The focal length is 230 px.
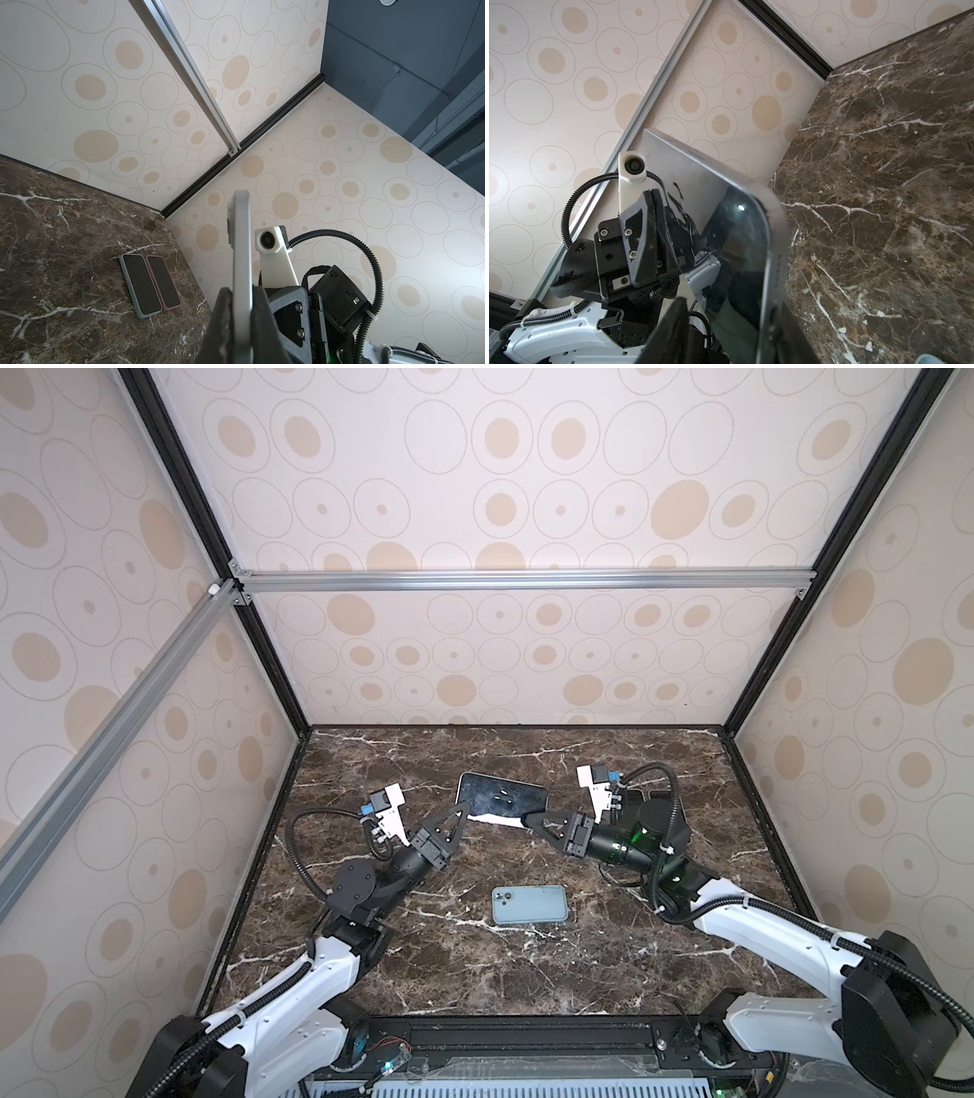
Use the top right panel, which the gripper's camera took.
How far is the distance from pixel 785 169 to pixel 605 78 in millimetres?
543

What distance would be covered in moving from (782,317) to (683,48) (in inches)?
26.87

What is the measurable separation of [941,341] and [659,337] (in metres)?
0.306

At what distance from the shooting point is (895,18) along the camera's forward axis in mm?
494

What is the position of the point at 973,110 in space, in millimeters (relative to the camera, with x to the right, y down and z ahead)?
(325, -90, 306)

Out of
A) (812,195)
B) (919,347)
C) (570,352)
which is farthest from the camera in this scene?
(812,195)

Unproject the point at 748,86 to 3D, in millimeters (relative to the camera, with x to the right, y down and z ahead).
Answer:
(52, -280, 703)

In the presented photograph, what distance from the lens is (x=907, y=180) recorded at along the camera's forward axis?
34.1cm

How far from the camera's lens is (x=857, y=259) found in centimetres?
35.0

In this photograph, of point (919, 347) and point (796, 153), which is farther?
point (796, 153)

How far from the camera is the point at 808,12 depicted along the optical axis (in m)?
0.607

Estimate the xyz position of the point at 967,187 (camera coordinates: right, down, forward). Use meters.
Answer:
(0.282, 0.007, 0.275)

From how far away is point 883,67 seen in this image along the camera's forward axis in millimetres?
498

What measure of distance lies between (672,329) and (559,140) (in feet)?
2.243

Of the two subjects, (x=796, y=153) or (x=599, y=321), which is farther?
(x=796, y=153)

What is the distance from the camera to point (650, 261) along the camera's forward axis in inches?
7.50

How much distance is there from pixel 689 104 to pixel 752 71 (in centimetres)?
22.0

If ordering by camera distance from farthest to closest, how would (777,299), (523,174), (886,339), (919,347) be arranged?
(523,174) → (886,339) → (919,347) → (777,299)

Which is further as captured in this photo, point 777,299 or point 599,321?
point 599,321

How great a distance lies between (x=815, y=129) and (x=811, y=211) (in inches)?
9.45

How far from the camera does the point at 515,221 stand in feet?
1.907

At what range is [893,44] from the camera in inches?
20.02

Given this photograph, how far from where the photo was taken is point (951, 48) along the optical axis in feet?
1.245
